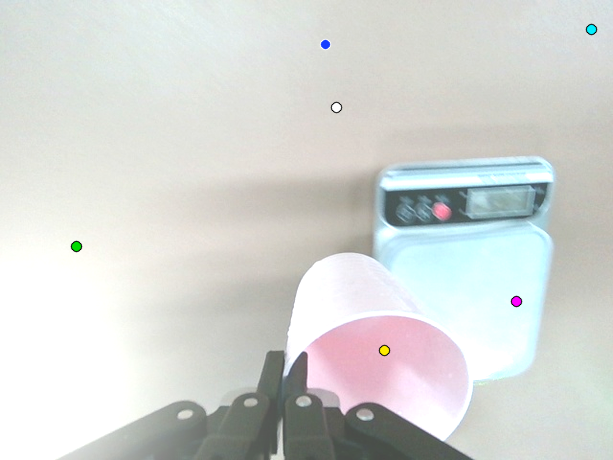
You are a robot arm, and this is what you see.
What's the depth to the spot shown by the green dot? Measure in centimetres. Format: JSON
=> {"result_cm": 28.7}
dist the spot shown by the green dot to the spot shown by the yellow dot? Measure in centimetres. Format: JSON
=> {"result_cm": 24.4}
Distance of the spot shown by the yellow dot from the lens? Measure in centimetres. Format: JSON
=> {"result_cm": 20.6}
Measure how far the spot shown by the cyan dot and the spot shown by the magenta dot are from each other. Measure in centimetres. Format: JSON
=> {"result_cm": 22.1}
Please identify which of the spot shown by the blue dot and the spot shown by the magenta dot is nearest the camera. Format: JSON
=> {"result": "spot shown by the blue dot"}
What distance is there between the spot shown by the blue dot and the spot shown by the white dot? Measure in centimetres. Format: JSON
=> {"result_cm": 4.3}
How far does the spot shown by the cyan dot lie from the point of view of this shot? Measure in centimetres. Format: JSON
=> {"result_cm": 28.2}
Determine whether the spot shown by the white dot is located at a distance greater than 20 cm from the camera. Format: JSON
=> {"result": true}
